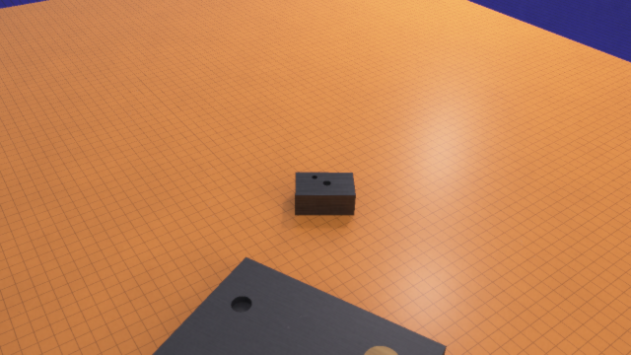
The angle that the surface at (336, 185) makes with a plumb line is 90°.
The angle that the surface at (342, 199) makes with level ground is 87°.
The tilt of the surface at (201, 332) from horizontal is 0°.
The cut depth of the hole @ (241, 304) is 0.3 in.
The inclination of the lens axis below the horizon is 36°.
